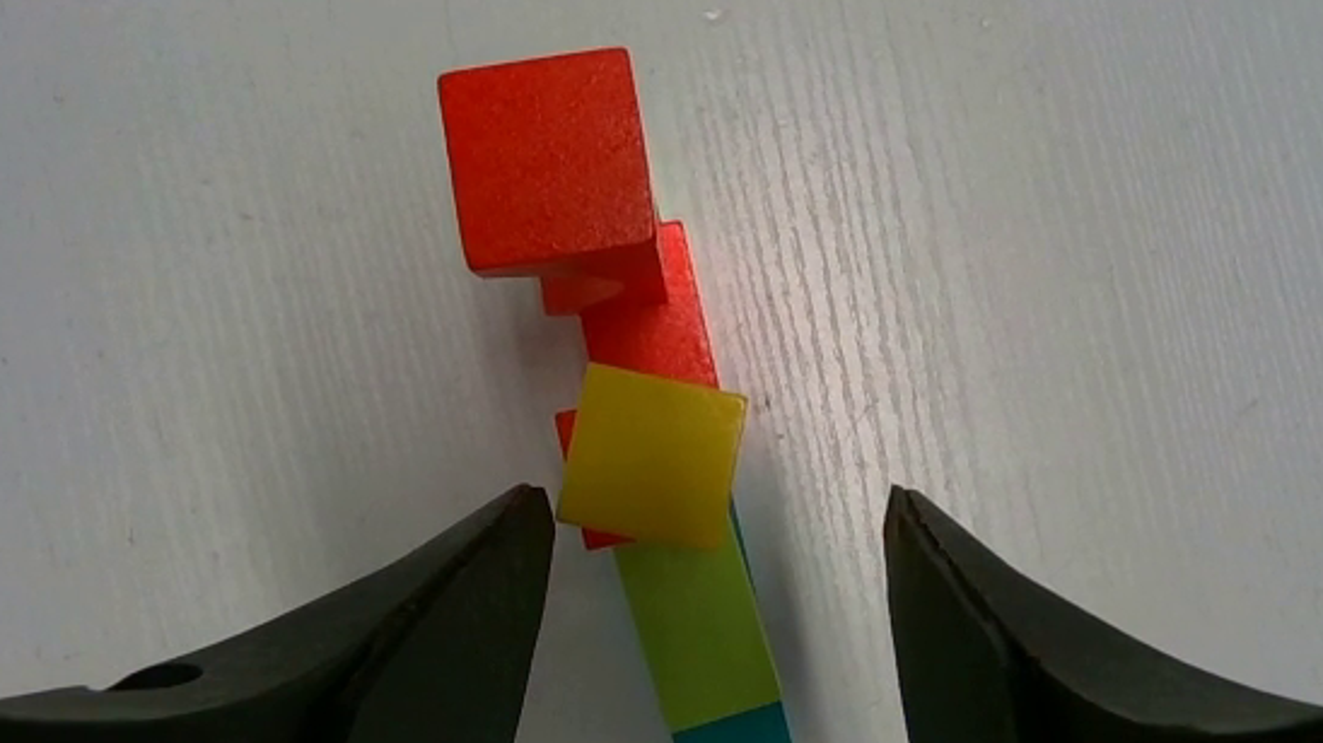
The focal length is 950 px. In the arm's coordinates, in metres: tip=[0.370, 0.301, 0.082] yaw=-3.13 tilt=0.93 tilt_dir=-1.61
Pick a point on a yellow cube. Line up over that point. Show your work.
Yellow cube: at (655, 440)
Spot straight below the gripper: (716, 512)
Error right in the picture ~ -0.010 m
Error up in the picture ~ 0.011 m
Picture right, in the arm's axes = (cos(yaw), sin(yaw)) = (cos(-3.13), sin(-3.13)) = (-1.000, -0.012)
Picture up, in the arm's axes = (-sin(yaw), cos(yaw)) = (0.012, -1.000)
Move = error right * picture right + error up * picture up = -0.010 * (-1.000, -0.012) + 0.011 * (0.012, -1.000) = (0.010, -0.011) m
New position = tip + move = (0.370, 0.301) + (0.010, -0.011) = (0.380, 0.290) m
Length of the move = sqrt(0.010**2 + (-0.011)**2) = 0.015 m
Lined up to begin with (within 0.02 m)? 0.015 < 0.02, so yes
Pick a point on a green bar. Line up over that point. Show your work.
Green bar: at (689, 597)
Spot straight below the gripper: (716, 512)
Error right in the picture ~ -0.003 m
Error up in the picture ~ -0.020 m
Picture right, in the arm's axes = (cos(yaw), sin(yaw)) = (cos(-3.13), sin(-3.13)) = (-1.000, -0.012)
Picture up, in the arm's axes = (-sin(yaw), cos(yaw)) = (0.012, -1.000)
Move = error right * picture right + error up * picture up = -0.003 * (-1.000, -0.012) + (-0.020) * (0.012, -1.000) = (0.003, 0.020) m
New position = tip + move = (0.370, 0.301) + (0.003, 0.020) = (0.373, 0.321) m
Length of the move = sqrt(0.003**2 + 0.020**2) = 0.02022 m
Lined up to begin with (within 0.02 m)? 0.02022 >= 0.02, so no
